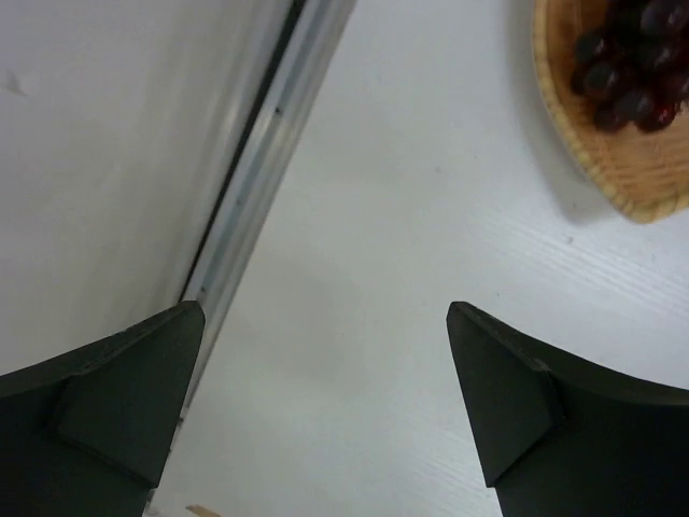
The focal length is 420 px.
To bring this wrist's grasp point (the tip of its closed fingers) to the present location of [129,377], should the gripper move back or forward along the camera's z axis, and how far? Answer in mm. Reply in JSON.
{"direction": "back", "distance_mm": 49}

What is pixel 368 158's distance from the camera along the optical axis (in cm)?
30.5

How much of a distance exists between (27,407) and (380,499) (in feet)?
1.007

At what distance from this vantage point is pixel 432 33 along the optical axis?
0.296 meters

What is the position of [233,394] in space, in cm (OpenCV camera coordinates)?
(-8.0, 10.1, 32.4)

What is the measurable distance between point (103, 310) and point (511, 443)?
320mm

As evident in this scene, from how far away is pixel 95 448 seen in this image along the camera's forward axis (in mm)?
86

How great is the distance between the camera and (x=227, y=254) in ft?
1.056

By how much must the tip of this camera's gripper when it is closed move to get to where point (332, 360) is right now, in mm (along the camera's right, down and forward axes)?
(1, 55, 166)

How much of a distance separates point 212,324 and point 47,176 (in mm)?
174

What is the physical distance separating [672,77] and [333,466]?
33.0 cm

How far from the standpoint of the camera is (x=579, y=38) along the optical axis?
0.248m

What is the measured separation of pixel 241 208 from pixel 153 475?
0.230m

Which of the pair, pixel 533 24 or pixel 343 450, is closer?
pixel 533 24

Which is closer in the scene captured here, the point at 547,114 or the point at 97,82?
the point at 547,114

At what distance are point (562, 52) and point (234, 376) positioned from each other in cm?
32.2

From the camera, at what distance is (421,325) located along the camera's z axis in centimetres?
30.8

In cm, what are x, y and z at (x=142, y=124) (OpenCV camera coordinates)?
(-14.5, -10.5, 31.2)

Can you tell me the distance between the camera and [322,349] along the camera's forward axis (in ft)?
1.036

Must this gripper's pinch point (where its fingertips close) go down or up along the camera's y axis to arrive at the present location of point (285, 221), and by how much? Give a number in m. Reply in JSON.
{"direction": "up", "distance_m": 0.049}

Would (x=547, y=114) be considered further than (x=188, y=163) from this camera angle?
No

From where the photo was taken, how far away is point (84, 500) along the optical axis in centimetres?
8.4

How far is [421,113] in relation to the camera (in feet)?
0.982

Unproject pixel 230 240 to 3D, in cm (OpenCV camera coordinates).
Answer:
(-8.1, -1.8, 32.0)

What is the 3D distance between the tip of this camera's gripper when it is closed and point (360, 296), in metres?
0.163
